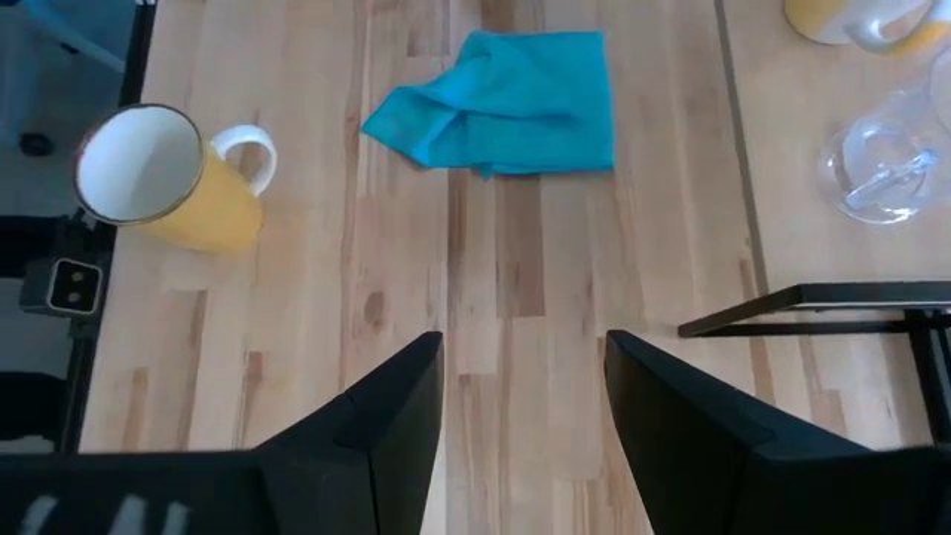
What's the approach distance from the fingertips to the yellow-orange mug at pixel column 156, row 183?

Close to 27.8 centimeters.

Which way should the end effector shift to line up with the yellow-orange mug at pixel column 156, row 183, left or right?

Left, that's it.

If the jaws kept going straight ahead, would they pass within 1.9 centimeters of the teal cloth at pixel column 510, row 116?

No.

